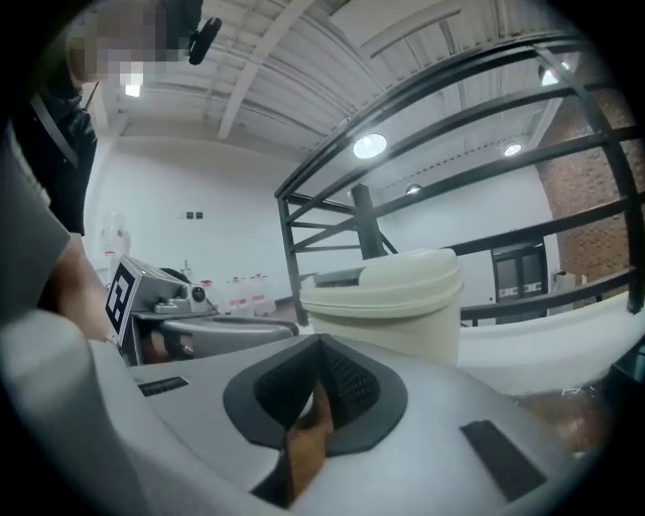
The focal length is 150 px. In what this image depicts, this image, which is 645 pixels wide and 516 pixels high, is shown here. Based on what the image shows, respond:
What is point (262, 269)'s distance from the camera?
2.266m

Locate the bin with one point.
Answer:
(388,293)

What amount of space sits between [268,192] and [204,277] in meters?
1.773

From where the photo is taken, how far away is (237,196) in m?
2.188

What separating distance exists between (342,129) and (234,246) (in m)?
2.067

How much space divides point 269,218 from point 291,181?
1.733 meters

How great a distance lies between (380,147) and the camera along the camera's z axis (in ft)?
6.498

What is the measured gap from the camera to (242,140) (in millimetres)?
2338

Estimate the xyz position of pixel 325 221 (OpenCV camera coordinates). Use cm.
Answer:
(4.9, -76.2, 315.0)

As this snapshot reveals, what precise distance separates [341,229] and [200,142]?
3.082 metres

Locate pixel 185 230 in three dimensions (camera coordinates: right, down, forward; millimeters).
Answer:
(-1861, -370, 1651)

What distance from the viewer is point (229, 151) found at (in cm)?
215.9

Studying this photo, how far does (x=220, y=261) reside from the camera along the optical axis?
6.207ft

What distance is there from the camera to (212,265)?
5.950ft

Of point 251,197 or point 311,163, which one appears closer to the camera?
point 311,163

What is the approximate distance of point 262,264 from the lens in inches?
89.80
